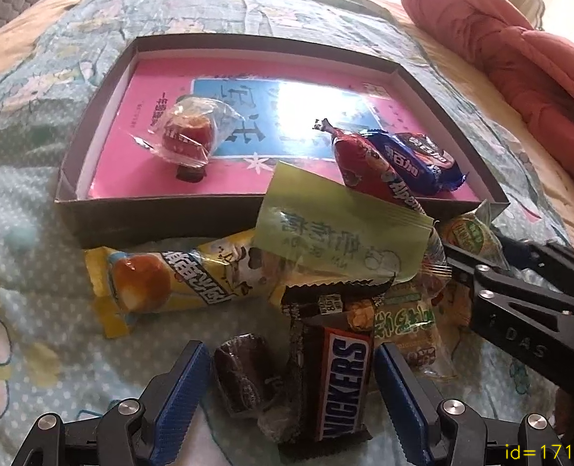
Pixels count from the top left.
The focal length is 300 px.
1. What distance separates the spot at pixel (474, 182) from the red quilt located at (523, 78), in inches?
~24.0 inches
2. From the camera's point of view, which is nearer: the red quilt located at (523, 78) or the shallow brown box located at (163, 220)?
the shallow brown box
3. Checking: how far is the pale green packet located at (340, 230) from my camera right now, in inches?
~5.3 inches
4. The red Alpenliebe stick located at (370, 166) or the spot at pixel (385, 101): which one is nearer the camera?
the red Alpenliebe stick located at (370, 166)
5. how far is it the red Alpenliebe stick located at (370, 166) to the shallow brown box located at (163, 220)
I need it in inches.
~3.8 inches
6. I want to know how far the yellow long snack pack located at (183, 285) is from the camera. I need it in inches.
~4.6 inches
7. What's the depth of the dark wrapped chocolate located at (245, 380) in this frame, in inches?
~4.0 inches
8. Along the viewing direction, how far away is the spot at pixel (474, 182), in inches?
~8.9 inches
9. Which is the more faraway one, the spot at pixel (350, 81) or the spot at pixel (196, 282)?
the spot at pixel (350, 81)
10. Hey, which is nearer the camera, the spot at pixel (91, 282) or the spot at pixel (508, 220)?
the spot at pixel (91, 282)
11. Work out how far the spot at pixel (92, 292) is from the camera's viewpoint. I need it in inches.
~4.6 inches
